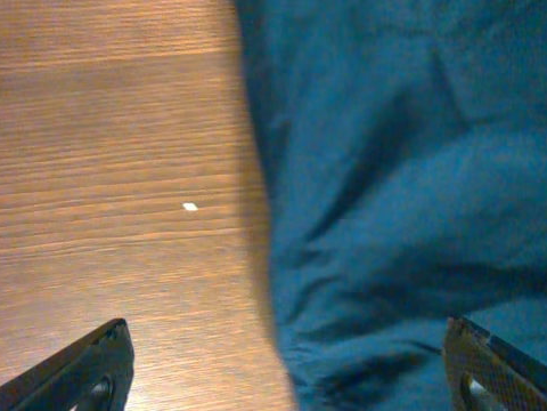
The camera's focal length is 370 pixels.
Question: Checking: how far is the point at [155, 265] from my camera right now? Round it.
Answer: 0.22 m

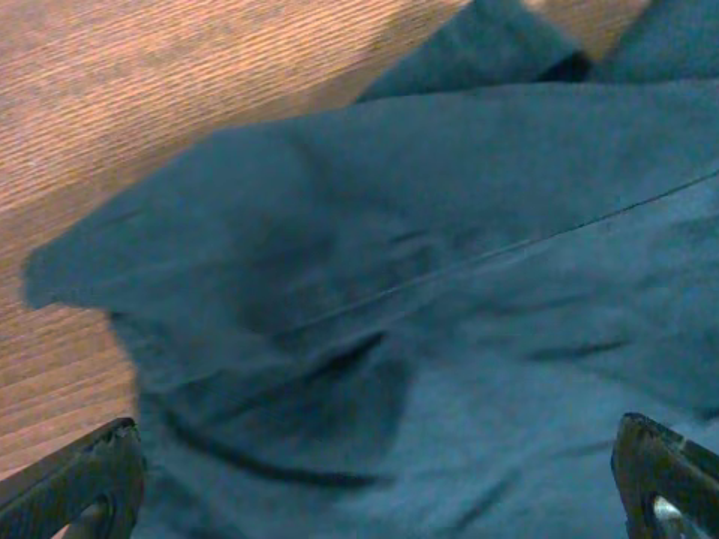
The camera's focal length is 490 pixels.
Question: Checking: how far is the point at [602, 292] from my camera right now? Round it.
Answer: 0.18 m

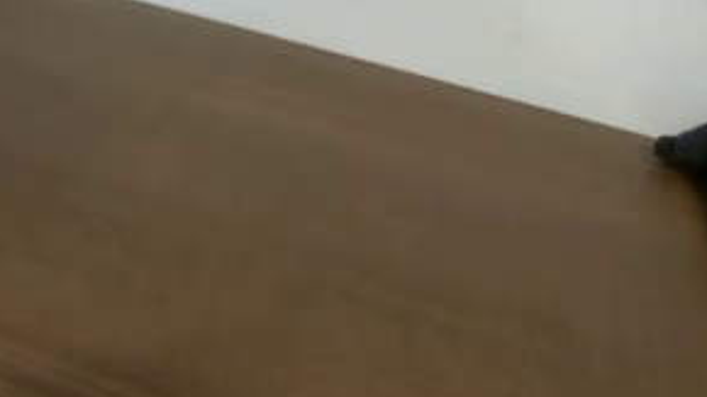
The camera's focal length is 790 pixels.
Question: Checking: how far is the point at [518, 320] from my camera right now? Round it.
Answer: 0.39 m

